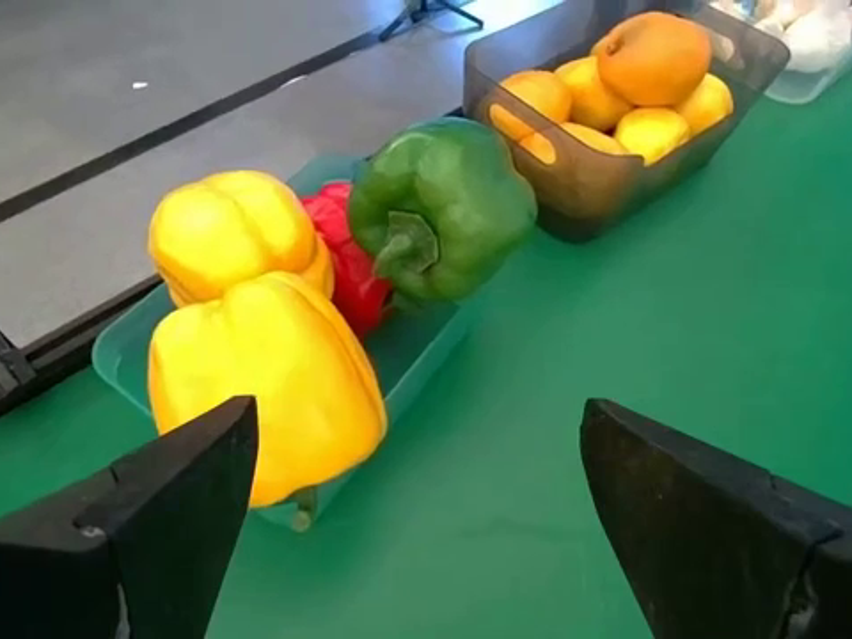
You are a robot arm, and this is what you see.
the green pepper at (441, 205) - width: 74 mm.
